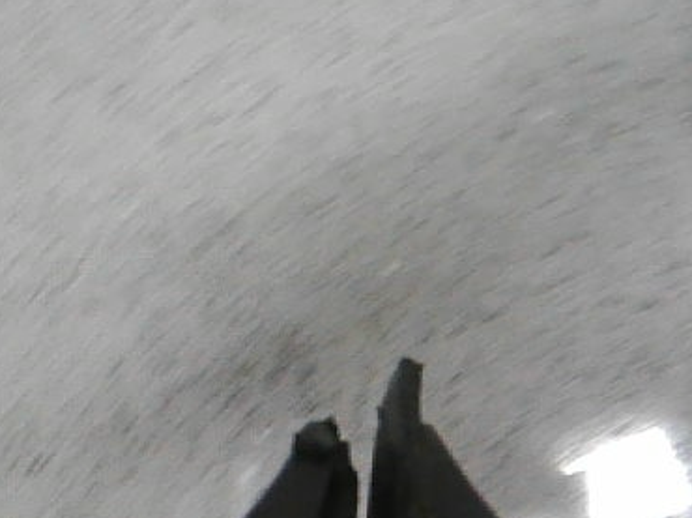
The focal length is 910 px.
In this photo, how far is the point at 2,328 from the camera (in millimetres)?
306

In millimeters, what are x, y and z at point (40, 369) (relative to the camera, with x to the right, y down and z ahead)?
(-99, 36, 302)

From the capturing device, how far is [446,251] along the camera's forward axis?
0.29 metres

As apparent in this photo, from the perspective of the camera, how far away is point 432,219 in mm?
294

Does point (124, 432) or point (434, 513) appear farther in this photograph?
point (124, 432)

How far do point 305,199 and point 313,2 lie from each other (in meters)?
0.07

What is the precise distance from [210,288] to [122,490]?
0.07 meters

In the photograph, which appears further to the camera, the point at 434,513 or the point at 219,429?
the point at 219,429

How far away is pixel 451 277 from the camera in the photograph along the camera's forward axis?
0.29m

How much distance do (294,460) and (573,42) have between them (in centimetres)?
22.5

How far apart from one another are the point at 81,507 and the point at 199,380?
54 mm

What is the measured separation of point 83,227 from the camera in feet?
1.01

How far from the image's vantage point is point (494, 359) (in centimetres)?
28.5

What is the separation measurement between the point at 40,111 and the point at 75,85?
15 millimetres

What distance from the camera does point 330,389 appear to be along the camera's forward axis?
29.0cm

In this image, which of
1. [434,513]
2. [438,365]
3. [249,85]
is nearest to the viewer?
[434,513]

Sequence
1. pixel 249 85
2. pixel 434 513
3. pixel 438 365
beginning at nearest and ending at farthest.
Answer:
pixel 434 513 < pixel 438 365 < pixel 249 85

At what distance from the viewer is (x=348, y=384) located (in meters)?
0.29

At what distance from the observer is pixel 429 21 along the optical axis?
30.4cm

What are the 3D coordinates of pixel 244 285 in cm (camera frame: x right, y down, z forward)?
(-3.3, 0.9, 29.8)

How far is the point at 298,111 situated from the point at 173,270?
0.07 m

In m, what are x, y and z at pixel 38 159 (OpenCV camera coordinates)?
(-0.103, -0.033, 0.313)
